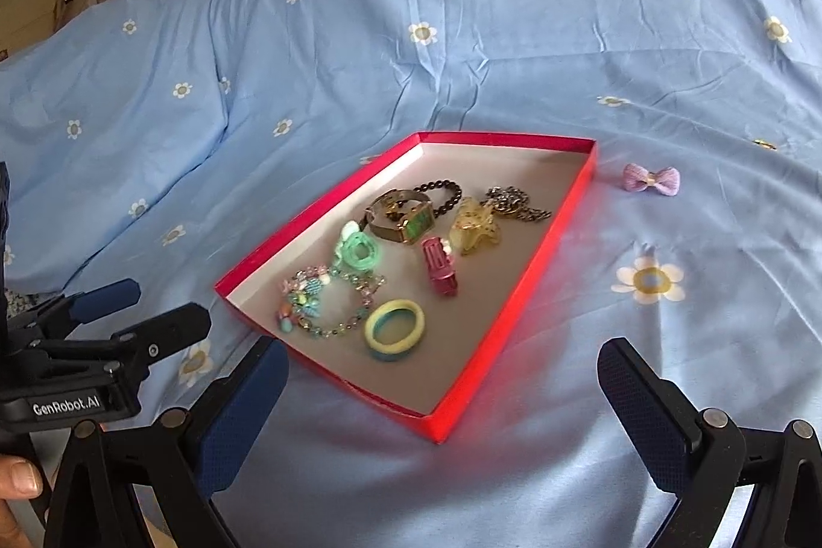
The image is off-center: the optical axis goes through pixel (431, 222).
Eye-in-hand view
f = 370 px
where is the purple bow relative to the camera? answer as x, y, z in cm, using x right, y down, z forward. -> 16.5, -4.1, 25.5
